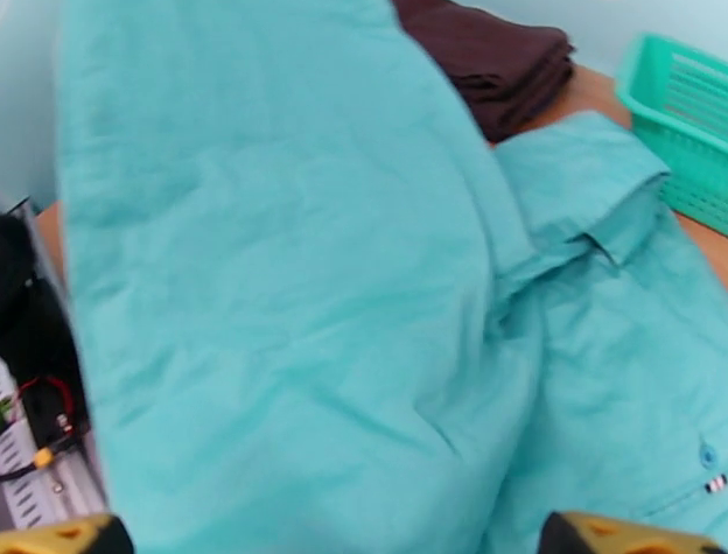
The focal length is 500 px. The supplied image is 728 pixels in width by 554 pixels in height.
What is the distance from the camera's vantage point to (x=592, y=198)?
1.107 ft

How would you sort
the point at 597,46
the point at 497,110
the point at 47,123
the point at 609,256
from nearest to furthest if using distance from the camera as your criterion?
the point at 609,256, the point at 497,110, the point at 47,123, the point at 597,46

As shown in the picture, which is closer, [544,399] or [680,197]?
[544,399]

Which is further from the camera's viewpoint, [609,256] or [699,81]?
[699,81]

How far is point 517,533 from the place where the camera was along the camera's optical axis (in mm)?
225

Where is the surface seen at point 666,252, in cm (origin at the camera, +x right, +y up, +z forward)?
(25.2, 2.4, 34.7)

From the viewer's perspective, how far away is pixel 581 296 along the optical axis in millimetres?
324

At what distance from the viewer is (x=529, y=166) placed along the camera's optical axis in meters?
0.392

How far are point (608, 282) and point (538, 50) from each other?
0.935 feet

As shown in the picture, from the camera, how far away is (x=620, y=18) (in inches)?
21.37

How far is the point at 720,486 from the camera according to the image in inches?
8.40

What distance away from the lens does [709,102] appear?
46.2 cm

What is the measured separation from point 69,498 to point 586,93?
2.234ft

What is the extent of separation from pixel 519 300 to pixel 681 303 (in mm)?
133

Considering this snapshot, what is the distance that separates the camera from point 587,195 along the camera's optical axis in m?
0.340

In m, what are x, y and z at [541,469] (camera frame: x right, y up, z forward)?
(0.102, -0.107, 0.250)

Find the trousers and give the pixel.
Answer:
(302,287)

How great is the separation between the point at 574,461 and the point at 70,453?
1.099ft
